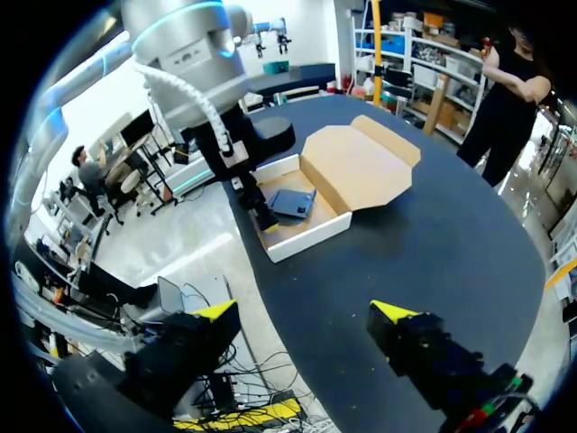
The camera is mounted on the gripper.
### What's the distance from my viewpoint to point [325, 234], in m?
0.303 meters

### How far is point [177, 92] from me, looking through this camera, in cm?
9.9 centimeters

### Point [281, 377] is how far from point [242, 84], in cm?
105.6 centimeters

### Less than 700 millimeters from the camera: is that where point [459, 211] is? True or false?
True

